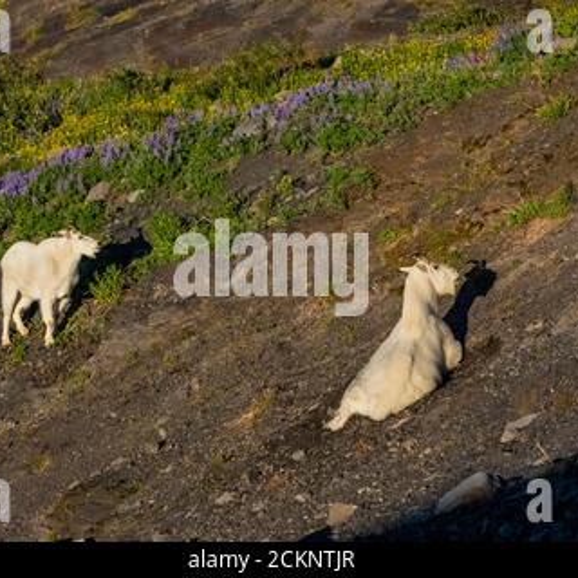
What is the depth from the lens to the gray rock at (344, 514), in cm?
1469.5
